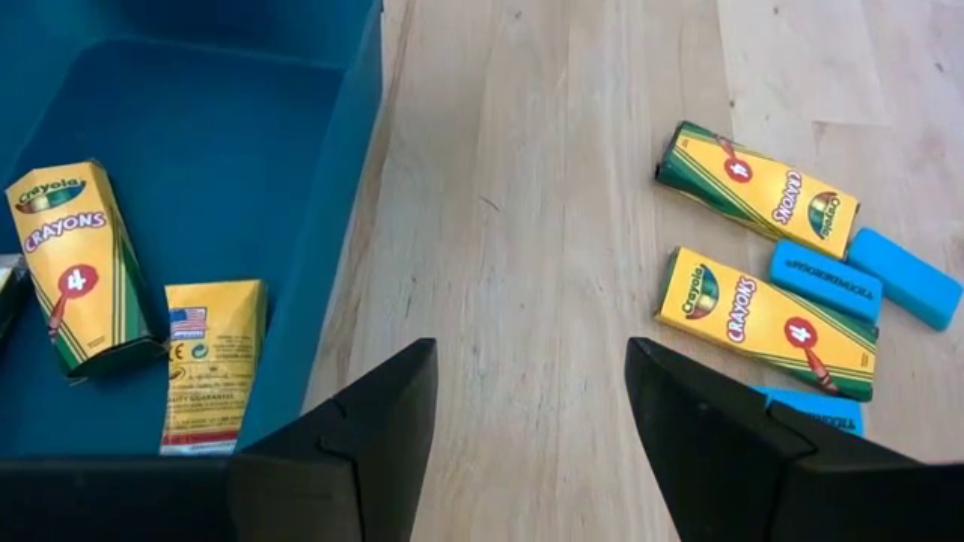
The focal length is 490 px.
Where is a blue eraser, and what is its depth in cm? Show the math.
Position in the image: (922, 288)
Opposite edges: (891, 298), (915, 258)
Size in pixels = sqrt((915 - 891)^2 + (298 - 258)^2) = 47 px
Real size: about 2.3 cm
Distance from the camera = focal length * real size / size in pixels = 490 * 2.3 / 47 = 24.0 cm
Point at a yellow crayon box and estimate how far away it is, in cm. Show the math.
Position in the image: (720, 306)
Opposite edges: (665, 281), (875, 369)
Size in pixels = sqrt((875 - 665)^2 + (369 - 281)^2) = 228 px
Real size: about 9.8 cm
Distance from the camera = focal length * real size / size in pixels = 490 * 9.8 / 228 = 21.1 cm
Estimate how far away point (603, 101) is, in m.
0.272
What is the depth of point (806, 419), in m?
0.068
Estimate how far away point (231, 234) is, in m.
0.232
